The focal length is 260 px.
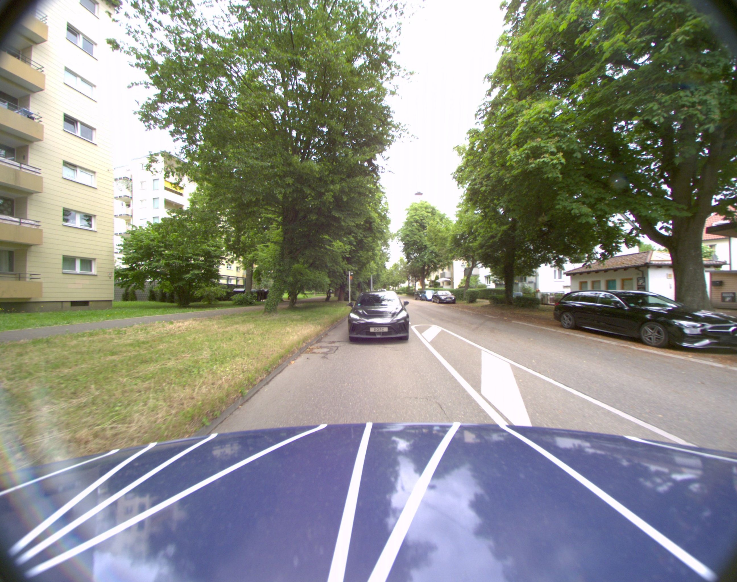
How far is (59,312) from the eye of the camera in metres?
14.1

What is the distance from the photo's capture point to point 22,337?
7.45 m

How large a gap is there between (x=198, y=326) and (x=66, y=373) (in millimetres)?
5542

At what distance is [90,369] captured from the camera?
4277mm

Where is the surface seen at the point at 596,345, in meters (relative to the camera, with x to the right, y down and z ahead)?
(6.38, 1.46, 7.29)

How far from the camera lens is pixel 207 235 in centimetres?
1172

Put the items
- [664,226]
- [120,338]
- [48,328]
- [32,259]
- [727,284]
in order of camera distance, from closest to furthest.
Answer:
[120,338]
[664,226]
[48,328]
[32,259]
[727,284]

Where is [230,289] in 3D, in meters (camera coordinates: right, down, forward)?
(-15.53, -0.50, 28.82)

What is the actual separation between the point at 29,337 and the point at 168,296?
17.0 m

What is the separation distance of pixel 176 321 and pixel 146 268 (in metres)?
11.3

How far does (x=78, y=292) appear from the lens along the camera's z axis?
1480 centimetres

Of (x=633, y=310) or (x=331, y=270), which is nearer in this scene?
(x=633, y=310)

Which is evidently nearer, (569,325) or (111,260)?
(569,325)

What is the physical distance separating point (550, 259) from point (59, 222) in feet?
100

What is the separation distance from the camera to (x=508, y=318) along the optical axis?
13.9 m

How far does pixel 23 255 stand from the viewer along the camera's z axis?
13045mm

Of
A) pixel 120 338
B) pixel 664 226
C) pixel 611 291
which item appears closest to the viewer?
pixel 120 338

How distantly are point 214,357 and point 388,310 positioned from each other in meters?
4.68

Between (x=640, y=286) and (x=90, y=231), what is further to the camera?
(x=640, y=286)

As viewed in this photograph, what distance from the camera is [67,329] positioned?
883cm

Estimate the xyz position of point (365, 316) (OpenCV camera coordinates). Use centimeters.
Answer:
(-13, 67, 774)

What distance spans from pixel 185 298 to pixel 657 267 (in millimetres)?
31599

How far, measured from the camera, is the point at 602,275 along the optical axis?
1955 centimetres
